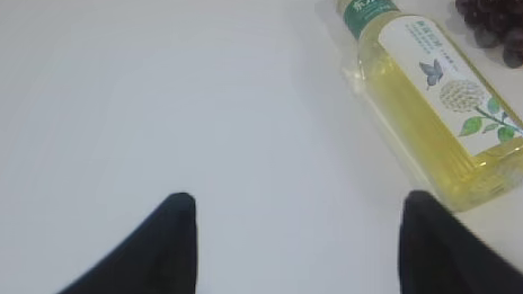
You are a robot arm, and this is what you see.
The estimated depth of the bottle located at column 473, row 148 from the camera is 33 cm.
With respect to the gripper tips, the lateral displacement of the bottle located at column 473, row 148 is 11 cm to the right.
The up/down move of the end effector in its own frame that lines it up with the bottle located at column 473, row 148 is 8 cm down.
